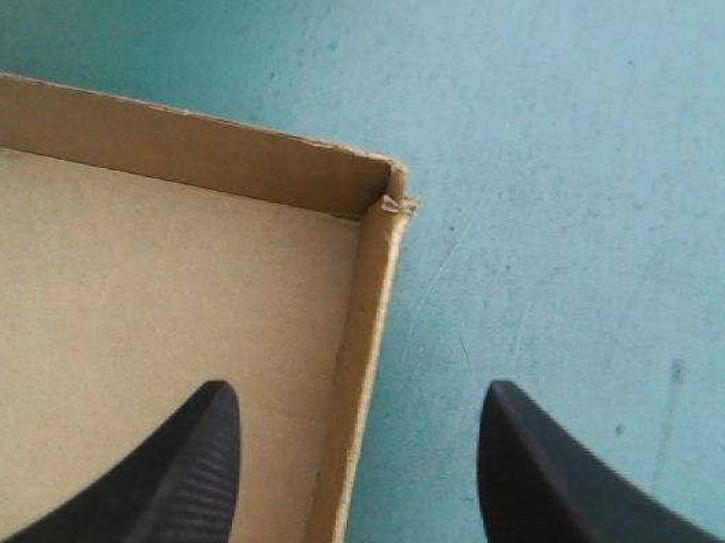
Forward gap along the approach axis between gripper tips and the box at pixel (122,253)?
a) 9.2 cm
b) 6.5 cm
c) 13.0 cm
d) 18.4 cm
d
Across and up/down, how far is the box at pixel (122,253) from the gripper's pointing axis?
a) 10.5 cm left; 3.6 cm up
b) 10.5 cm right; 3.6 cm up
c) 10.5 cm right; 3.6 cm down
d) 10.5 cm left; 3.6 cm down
d
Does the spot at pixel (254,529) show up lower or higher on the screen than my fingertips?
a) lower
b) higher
a
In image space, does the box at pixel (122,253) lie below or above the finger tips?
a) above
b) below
a
